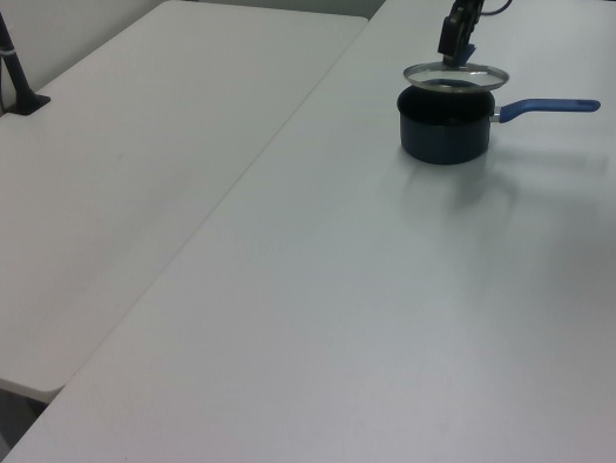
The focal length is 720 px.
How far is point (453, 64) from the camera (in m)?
1.139
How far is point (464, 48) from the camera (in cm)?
118.4
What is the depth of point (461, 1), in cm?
106.3
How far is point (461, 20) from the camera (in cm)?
108.2
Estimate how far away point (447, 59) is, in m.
1.130
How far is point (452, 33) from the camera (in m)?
1.073
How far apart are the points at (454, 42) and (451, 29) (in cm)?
2.3
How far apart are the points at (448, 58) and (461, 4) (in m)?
0.094
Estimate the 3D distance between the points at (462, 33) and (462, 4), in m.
0.052
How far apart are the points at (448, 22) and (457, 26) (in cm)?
1.3
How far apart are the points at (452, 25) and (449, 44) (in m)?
0.046
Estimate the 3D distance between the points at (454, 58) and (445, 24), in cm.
8.2
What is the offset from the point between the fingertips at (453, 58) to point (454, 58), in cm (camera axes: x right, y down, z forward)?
-0.4, 0.7, -4.0
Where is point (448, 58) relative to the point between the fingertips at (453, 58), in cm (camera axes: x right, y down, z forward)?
-1.3, 0.8, -4.4
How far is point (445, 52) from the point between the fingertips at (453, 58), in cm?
5.1
